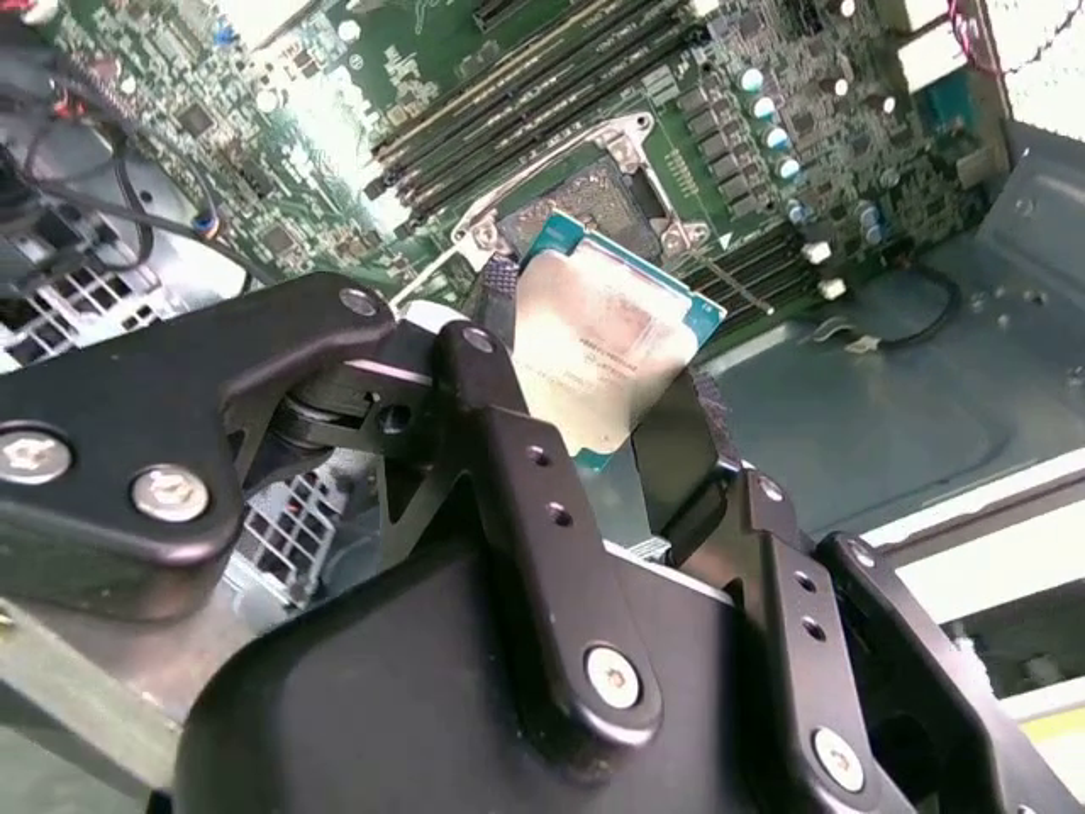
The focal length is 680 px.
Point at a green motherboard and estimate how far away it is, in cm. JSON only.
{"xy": [375, 139], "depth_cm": 28.8}
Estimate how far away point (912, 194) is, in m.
0.29
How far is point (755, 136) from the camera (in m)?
0.28
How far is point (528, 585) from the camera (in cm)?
6.8
